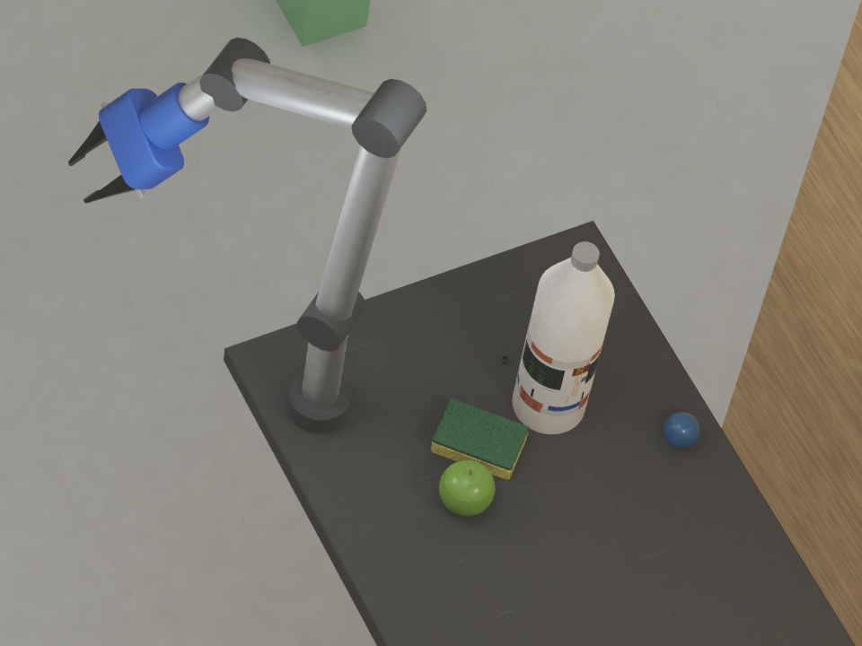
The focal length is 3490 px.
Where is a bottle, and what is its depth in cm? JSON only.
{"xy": [563, 343], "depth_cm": 398.1}
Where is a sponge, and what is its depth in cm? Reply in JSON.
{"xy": [479, 438], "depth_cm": 409.1}
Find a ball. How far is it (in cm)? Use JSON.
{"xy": [681, 430], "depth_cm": 411.4}
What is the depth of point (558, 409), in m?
4.094
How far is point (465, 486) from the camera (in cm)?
401.7
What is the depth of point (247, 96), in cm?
384.0
